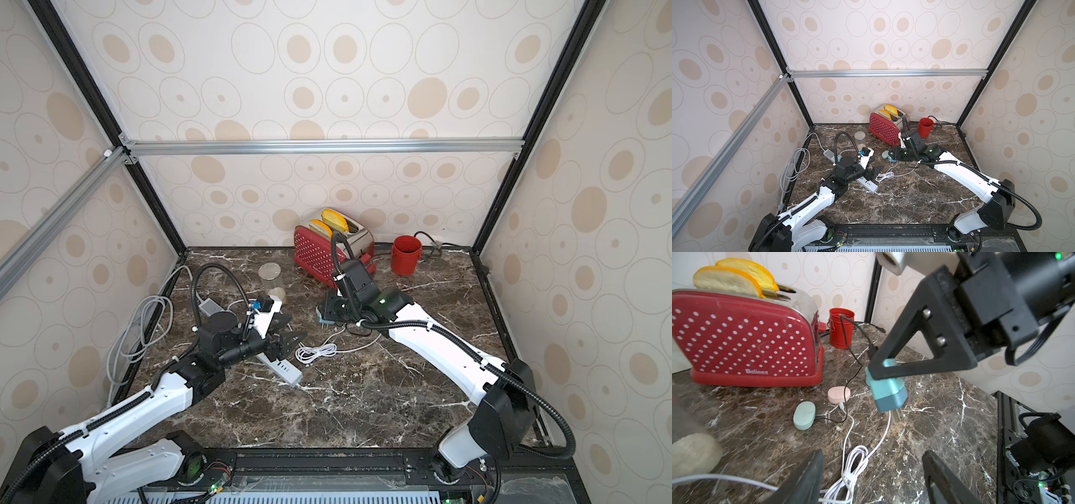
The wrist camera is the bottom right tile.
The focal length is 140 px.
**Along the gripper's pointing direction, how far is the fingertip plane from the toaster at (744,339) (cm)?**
21.7 cm

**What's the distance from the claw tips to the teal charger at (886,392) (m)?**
0.055 m

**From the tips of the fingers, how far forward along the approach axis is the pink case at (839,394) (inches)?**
9.8 in

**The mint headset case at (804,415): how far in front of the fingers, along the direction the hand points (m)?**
0.176 m

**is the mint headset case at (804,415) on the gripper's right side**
No

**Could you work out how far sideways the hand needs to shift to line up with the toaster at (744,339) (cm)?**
25.1 cm to the left

